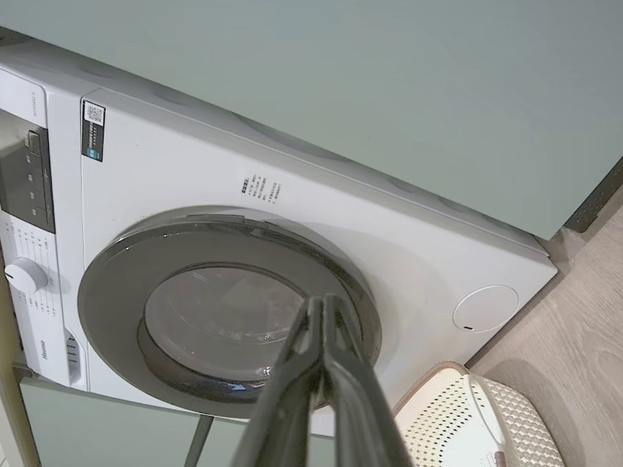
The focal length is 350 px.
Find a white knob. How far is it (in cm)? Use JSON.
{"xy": [25, 275], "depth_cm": 51.9}
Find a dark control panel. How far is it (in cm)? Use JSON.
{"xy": [19, 169], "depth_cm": 44.1}
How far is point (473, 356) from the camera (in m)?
0.70
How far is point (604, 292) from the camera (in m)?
0.49
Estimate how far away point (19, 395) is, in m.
0.71
